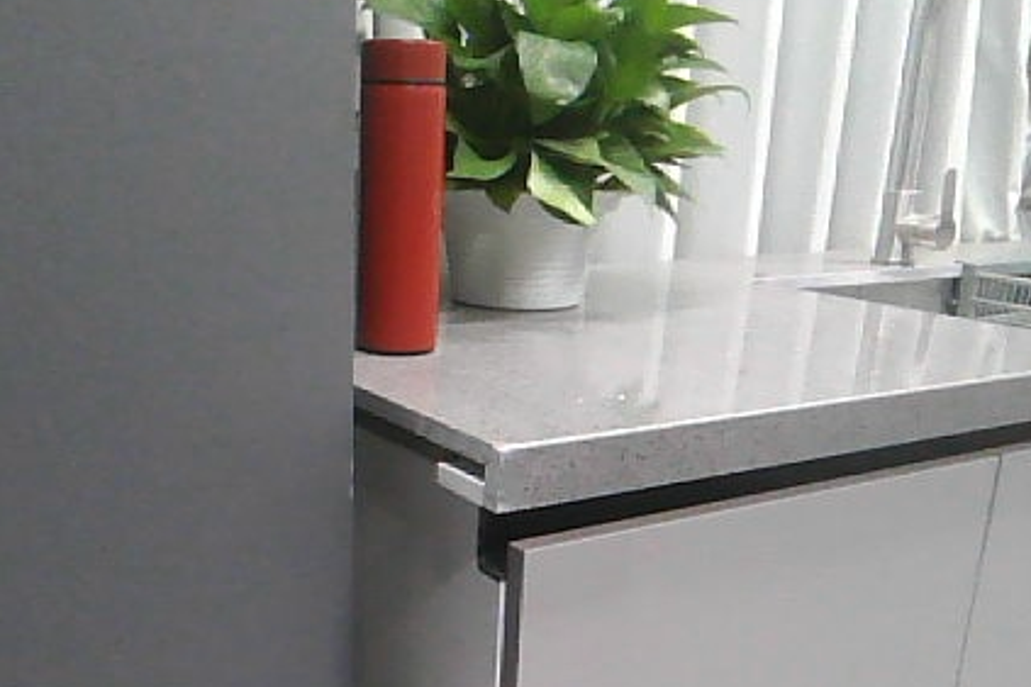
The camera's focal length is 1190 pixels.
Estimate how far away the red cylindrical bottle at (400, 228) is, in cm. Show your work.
True size ~ 23.5 cm
Edges: (398, 352), (404, 40)
Size in the image = sqrt((404 - 398)**2 + (352 - 40)**2) = 312 px
Distance from the camera = focal length * true size / size in the image = 1190 * 23.5 / 312 = 89.6 cm
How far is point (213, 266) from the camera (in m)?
0.62
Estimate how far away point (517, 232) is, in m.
1.19
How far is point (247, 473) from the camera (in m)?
0.66
